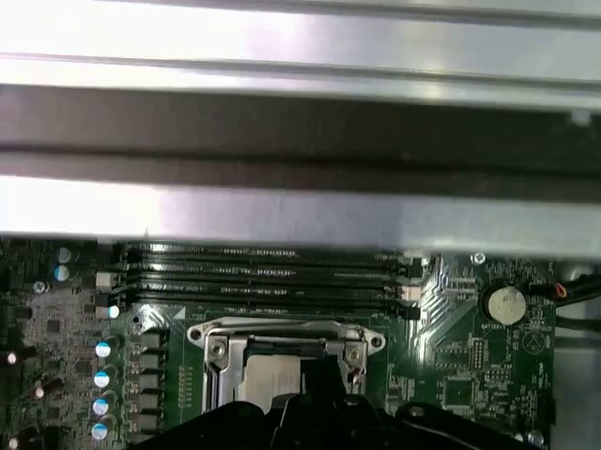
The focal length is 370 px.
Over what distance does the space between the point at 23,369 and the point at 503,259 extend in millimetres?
257

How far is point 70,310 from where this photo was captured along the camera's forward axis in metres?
0.192

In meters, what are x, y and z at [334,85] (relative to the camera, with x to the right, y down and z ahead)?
(0.021, -0.084, 0.219)

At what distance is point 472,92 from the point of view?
0.221 meters

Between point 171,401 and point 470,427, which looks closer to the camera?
point 470,427

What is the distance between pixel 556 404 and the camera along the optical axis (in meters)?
0.210

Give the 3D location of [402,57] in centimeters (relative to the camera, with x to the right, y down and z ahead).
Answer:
(6.1, -10.2, 21.9)

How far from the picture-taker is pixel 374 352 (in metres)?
0.195

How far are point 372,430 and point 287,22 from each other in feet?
0.705

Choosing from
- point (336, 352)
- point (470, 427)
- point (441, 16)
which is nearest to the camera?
point (470, 427)

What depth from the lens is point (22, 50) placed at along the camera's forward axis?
217 millimetres

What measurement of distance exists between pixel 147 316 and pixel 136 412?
0.051 m

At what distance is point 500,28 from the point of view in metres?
0.220

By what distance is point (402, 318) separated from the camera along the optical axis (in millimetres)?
181

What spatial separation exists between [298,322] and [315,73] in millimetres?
143

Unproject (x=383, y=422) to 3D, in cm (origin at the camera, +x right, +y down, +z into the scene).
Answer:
(2.3, 5.2, 10.0)

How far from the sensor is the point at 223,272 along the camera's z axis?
19.2 cm

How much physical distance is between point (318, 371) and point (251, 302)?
0.068m

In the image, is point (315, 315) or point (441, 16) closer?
point (315, 315)

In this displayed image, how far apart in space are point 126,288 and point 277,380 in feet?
0.291

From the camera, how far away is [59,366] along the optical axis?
0.192 m

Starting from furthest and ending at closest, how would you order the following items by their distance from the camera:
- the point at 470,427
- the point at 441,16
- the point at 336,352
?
the point at 441,16 > the point at 336,352 > the point at 470,427

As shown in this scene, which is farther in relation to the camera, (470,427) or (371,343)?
(371,343)
